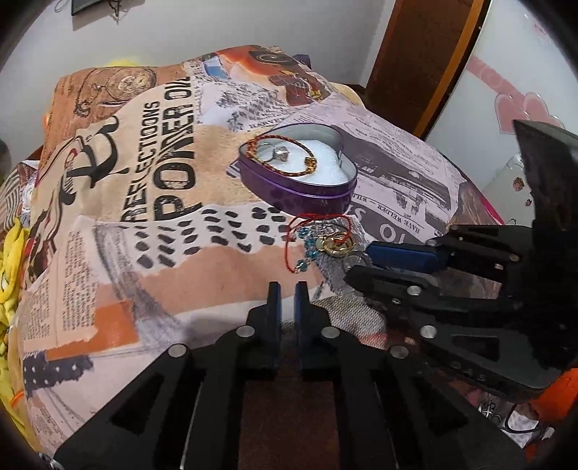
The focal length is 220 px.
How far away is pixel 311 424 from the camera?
0.077m

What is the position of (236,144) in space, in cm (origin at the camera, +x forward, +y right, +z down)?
(22.6, -5.9, -9.8)

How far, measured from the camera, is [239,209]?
0.174 meters

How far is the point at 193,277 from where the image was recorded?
113 mm

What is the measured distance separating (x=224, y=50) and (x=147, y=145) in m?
0.634

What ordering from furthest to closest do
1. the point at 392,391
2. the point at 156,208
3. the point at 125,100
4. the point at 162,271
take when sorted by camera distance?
the point at 125,100
the point at 156,208
the point at 162,271
the point at 392,391

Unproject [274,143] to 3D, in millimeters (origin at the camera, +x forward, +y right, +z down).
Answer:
(190, -14, -81)

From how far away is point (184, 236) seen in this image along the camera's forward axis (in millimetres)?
139

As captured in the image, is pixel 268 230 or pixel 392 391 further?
pixel 268 230

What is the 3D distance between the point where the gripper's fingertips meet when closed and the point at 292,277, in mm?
13

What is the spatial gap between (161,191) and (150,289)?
3.80 inches

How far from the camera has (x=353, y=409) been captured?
0.044 meters

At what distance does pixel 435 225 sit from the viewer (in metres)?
0.178

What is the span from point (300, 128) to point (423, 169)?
165 millimetres

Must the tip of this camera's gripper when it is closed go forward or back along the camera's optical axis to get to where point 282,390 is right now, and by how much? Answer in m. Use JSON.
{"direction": "back", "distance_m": 0.045}

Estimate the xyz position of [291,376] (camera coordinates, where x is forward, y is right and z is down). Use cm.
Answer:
(9.2, 0.1, 6.9)

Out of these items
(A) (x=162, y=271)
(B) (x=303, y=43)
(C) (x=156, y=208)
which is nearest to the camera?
(A) (x=162, y=271)

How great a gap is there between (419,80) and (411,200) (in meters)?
1.887

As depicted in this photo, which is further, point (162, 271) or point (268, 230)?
point (268, 230)

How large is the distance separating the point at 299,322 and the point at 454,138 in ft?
4.219

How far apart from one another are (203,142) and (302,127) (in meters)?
0.102

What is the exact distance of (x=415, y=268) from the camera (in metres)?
0.131

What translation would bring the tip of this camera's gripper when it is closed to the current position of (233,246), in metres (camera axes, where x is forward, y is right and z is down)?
(0.012, -0.037, -0.026)

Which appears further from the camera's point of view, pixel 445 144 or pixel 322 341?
pixel 445 144

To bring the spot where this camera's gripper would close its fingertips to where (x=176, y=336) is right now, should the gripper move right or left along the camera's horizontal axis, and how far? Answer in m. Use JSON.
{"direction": "left", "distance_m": 0.052}

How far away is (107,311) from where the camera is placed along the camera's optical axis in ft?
0.263

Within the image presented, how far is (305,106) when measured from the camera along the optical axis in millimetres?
304
